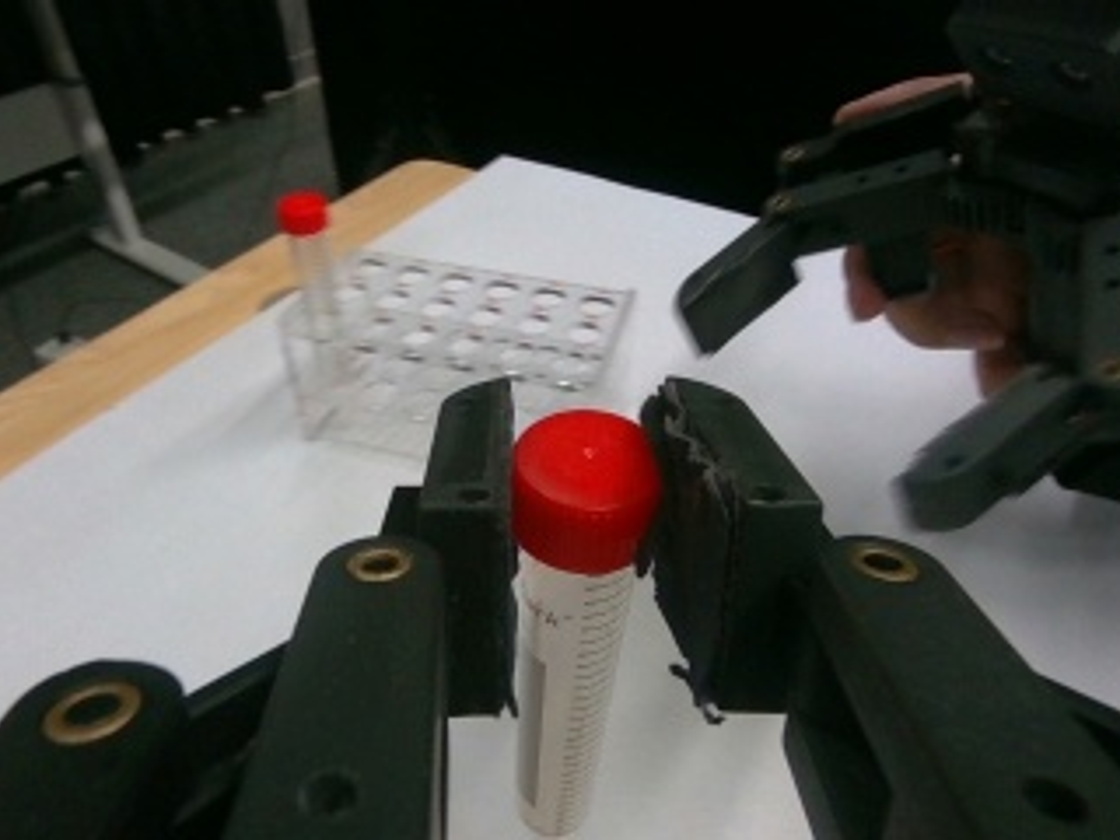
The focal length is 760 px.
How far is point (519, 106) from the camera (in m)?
1.241
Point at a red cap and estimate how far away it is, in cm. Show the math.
Position in the image: (582, 456)
Edges: (586, 411), (586, 572)
Apparent size = 572 - 411 = 161 px
Actual size ≈ 2.2 cm
Distance = focal length * actual size / apparent size = 760 * 2.2 / 161 = 10.4 cm
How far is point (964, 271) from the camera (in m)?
0.241
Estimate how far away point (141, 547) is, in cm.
34.6
